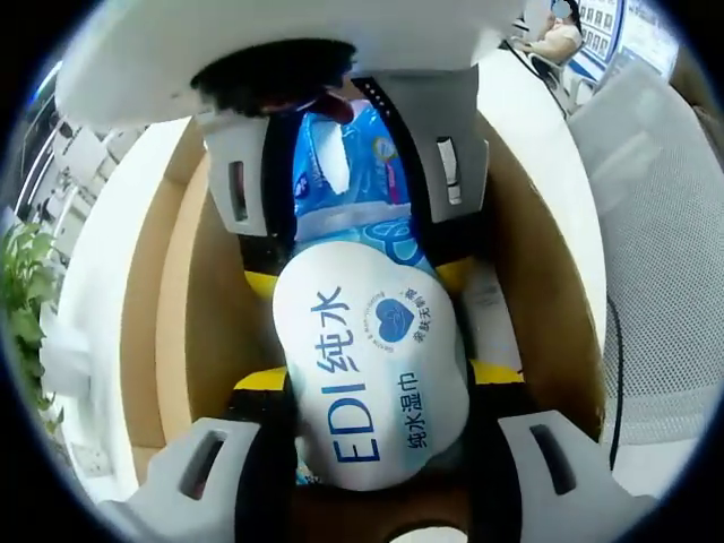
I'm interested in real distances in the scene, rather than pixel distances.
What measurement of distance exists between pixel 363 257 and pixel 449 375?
2.34 inches

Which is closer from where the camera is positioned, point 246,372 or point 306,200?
point 246,372

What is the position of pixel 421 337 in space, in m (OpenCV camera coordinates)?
(0.018, 0.028, 0.086)

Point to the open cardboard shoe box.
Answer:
(170, 328)

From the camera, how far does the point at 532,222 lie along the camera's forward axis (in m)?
0.093

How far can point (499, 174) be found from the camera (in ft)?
0.364

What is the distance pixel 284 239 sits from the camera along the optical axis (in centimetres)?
10.0

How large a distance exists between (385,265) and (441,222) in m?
0.029

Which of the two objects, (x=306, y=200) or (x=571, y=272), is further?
(x=306, y=200)

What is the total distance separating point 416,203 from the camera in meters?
0.087

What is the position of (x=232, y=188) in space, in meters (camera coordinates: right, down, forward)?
(-0.055, -0.029, 0.080)

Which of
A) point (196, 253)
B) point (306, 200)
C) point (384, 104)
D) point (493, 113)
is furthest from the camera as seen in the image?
point (493, 113)

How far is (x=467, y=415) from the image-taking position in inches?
2.85

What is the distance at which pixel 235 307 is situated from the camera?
10.6 cm

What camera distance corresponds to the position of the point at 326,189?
5.19 inches

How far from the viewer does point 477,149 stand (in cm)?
7.0

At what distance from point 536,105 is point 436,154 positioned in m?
0.375

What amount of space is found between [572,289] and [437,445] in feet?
0.266
